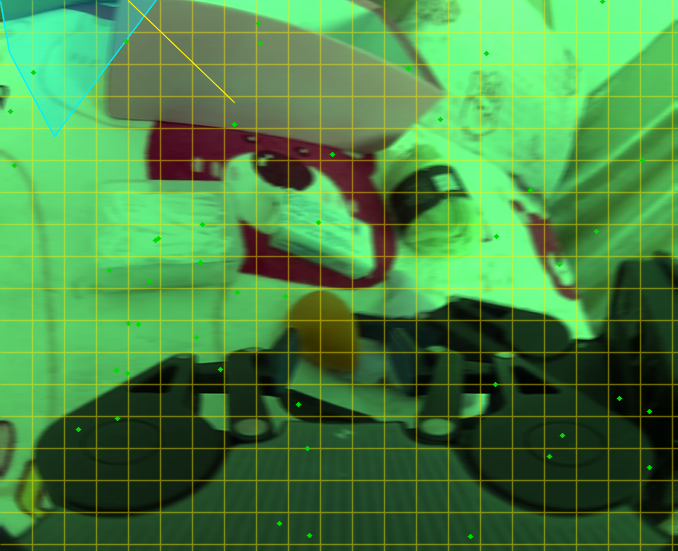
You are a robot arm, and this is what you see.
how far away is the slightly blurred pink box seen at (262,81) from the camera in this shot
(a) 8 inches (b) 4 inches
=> a
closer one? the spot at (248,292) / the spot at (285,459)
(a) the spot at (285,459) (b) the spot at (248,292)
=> a
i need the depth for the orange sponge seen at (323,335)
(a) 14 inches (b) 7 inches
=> b
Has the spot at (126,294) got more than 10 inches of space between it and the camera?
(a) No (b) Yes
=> a
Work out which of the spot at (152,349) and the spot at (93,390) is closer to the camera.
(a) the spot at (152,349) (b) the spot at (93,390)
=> b
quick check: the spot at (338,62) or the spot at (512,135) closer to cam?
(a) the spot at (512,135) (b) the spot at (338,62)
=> b
